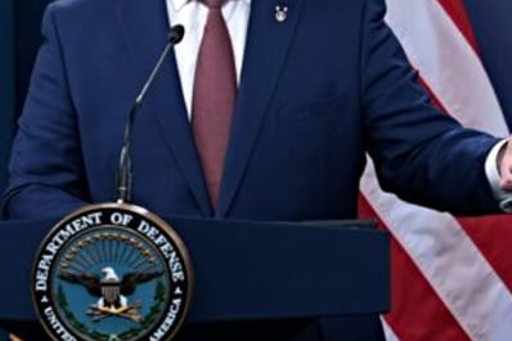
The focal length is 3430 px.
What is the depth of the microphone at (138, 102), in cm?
404.3
